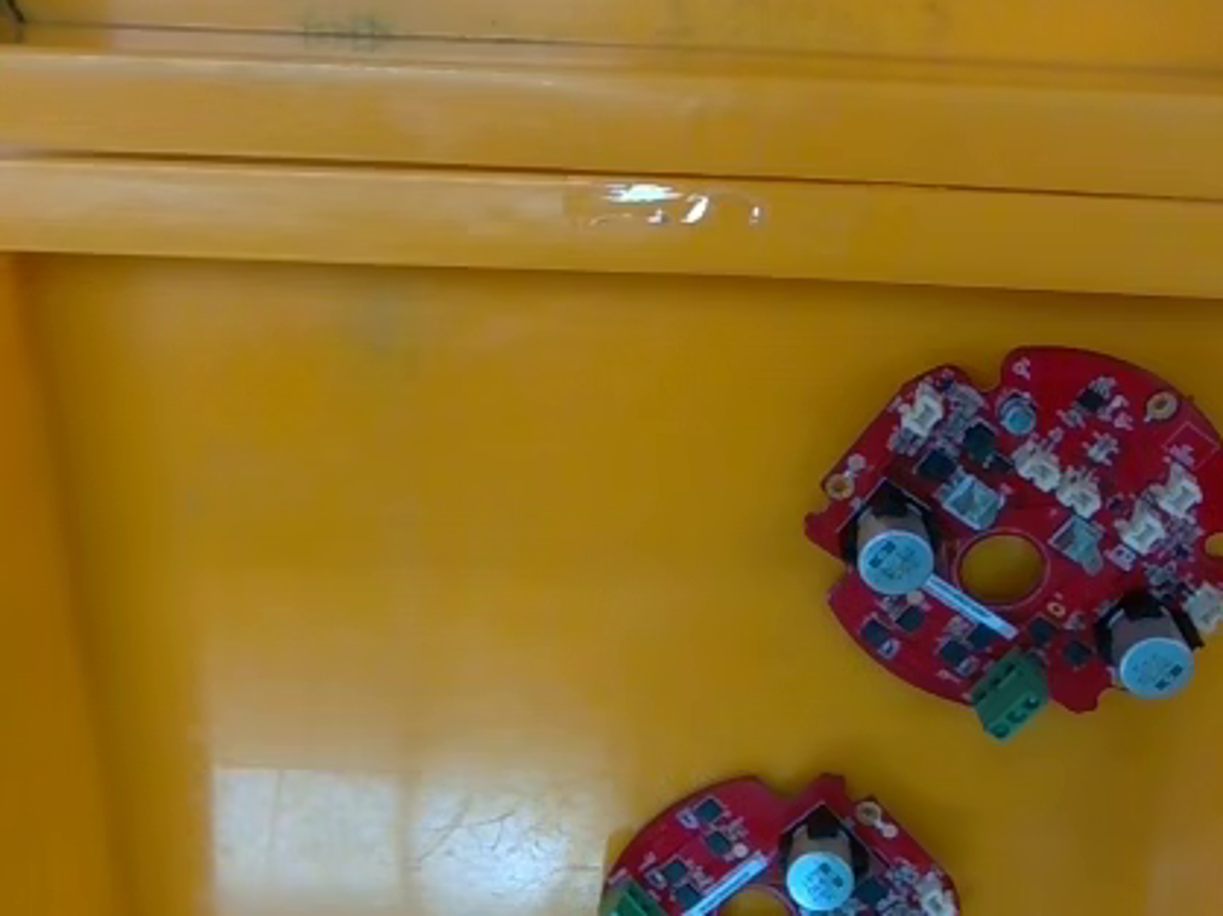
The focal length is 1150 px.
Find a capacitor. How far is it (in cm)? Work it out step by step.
Pixel: (890, 551)
Edges: (896, 510), (896, 595)
Span in the image = 595 - 510 = 85 px
True span ≈ 1.8 cm
Depth = focal length · true span / span in the image = 1150 · 1.8 / 85 = 24.4 cm
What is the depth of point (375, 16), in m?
0.23
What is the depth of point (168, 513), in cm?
26.8
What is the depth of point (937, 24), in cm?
23.1
